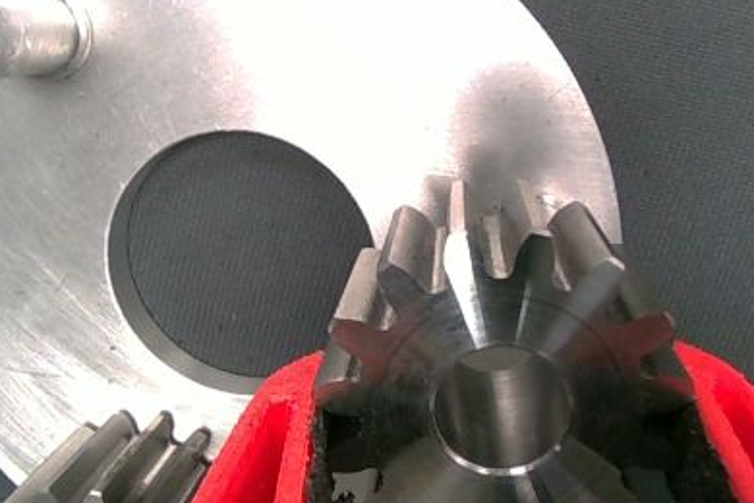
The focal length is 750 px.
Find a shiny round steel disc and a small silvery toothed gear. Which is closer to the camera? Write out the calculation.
Shiny round steel disc: pixel (275, 4), depth ≈ 12.8 cm
Small silvery toothed gear: pixel (486, 414), depth ≈ 8.3 cm
Depths: 8.3 < 12.8
Closer to the camera: small silvery toothed gear
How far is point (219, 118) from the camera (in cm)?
13.3
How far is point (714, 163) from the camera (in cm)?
13.4
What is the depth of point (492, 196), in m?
0.13
